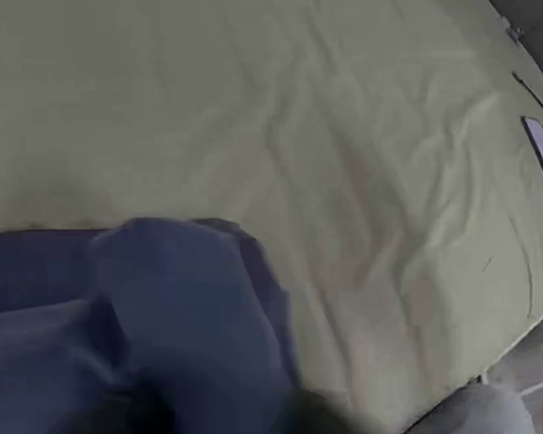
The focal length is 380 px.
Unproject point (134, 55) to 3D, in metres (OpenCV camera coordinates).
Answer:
(-0.107, -0.131, 0.272)

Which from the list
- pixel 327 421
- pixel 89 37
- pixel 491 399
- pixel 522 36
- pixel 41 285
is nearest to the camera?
pixel 327 421

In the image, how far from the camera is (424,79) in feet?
1.509

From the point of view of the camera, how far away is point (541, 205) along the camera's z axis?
499 mm

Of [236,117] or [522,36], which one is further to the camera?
[522,36]

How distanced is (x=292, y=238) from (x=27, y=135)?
7.70 inches

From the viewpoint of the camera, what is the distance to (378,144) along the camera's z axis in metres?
0.357

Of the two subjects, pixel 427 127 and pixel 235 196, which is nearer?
pixel 235 196

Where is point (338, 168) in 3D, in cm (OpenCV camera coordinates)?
(5.7, -4.1, 31.7)

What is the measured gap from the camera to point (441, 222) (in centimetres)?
35.7

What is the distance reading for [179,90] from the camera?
276 mm

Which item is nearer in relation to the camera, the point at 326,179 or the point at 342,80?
the point at 326,179

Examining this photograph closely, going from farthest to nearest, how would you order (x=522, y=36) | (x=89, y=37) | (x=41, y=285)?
(x=522, y=36)
(x=89, y=37)
(x=41, y=285)

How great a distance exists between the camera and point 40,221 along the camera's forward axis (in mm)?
192

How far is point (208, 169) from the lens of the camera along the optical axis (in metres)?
0.259

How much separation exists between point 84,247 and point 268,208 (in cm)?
12.9

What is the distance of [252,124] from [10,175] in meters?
0.182

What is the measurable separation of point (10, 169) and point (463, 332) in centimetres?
39.0

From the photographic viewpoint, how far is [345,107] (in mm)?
357

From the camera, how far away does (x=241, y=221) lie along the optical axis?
25.4 centimetres

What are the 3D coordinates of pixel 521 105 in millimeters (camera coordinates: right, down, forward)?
(480, -207, 607)

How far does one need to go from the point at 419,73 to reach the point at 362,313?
1.131 feet
